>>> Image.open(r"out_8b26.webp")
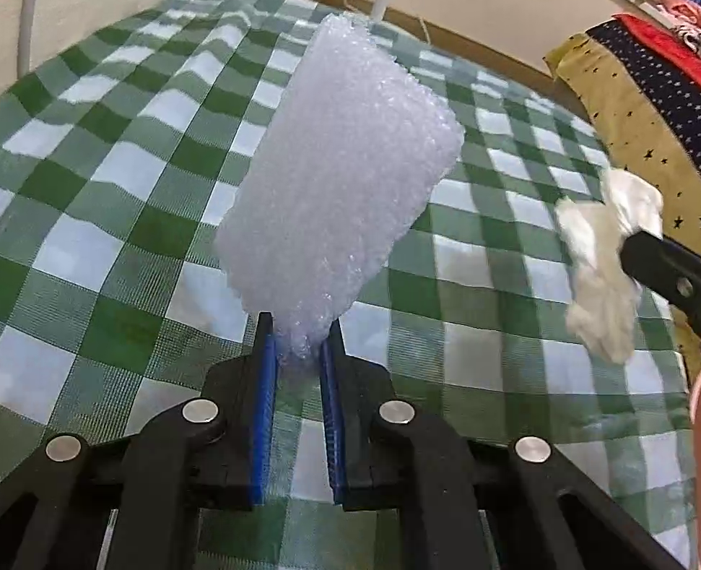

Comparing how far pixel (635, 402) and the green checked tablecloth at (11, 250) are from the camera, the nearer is the green checked tablecloth at (11, 250).
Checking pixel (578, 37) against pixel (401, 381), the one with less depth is pixel (401, 381).
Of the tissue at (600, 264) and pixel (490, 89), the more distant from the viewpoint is pixel (490, 89).
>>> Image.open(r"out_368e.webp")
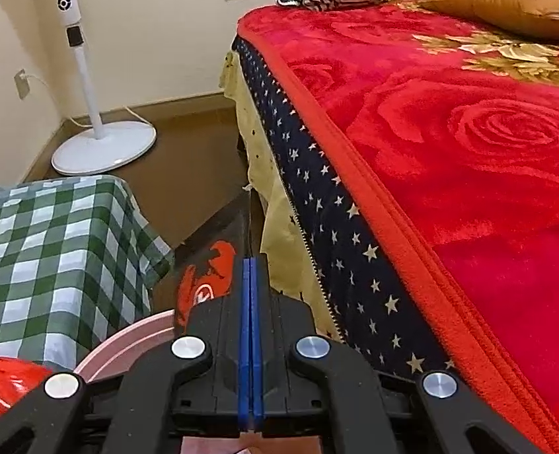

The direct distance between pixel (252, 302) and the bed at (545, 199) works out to 20.6 centimetres.
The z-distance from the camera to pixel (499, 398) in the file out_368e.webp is 13.9 centimetres.
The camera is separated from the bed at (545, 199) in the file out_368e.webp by 21.3 centimetres.
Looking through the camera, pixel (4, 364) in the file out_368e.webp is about 17.9 centimetres away.
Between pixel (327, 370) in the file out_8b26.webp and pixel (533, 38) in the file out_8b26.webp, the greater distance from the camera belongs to pixel (533, 38) in the file out_8b26.webp.
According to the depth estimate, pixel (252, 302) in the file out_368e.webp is 10.3 centimetres from the camera.
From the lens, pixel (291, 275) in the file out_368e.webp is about 47.6 centimetres away.
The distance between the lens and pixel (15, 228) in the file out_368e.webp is 45.1 centimetres.
